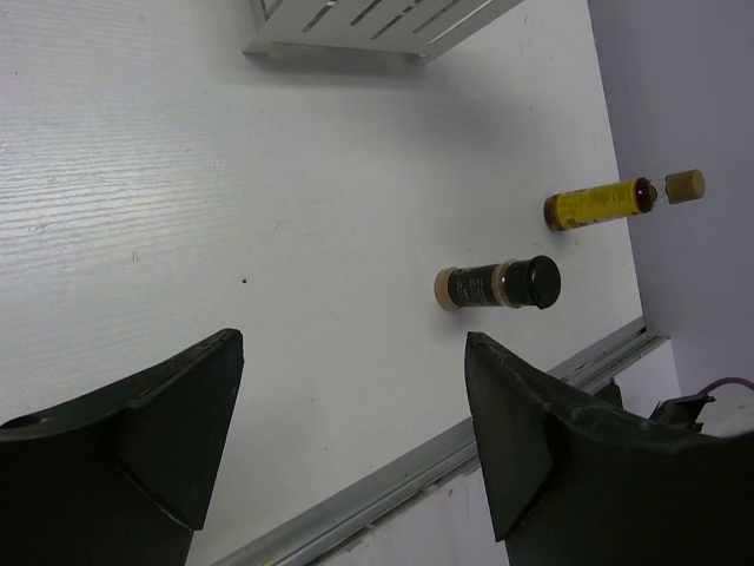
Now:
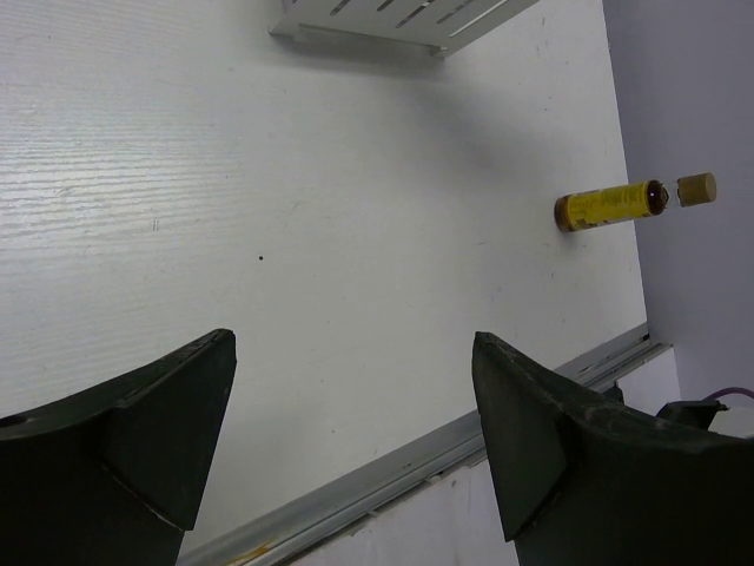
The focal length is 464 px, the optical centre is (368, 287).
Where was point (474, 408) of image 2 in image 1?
[468, 414]
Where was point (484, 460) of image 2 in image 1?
[479, 465]
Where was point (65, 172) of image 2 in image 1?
[39, 210]
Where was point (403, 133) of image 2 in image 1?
[385, 144]
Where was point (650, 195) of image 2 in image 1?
[639, 193]
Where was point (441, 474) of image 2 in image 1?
[437, 483]
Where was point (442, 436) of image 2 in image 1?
[437, 446]
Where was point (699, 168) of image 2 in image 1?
[688, 164]
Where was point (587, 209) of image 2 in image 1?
[576, 208]
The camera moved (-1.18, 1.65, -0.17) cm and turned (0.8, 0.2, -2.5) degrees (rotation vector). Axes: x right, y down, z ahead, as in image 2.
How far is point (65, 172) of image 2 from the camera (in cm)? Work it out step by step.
In image 1: (39, 210)
Lens distortion: small
Corrected for the turn = (39, 210) rotated by (-0.8, -0.2, 2.5) degrees = (41, 202)
Shift in y = 202 - 172 = 30 px
Pixels from centre = 202 - 287 = -85 px
Depth = (focal length · move down - pixels from centre · move ahead) / shift = (464 · 1.65 - (-85) · (-0.17)) / 30 = (765.6 - 14.45) / 30 = 751.15 / 30 = 25.0 cm
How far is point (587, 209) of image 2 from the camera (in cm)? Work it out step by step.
In image 1: (576, 208)
Lens distortion: small
Corrected for the turn = (576, 208) rotated by (-0.8, -0.2, 2.5) degrees = (577, 224)
Shift in y = 224 - 209 = 15 px
Pixels from centre = 224 - 287 = -63 px
Depth = (focal length · move down - pixels from centre · move ahead) / shift = (464 · 1.65 - (-63) · (-0.17)) / 15 = (765.6 - 10.71) / 15 = 754.89 / 15 = 50.3 cm
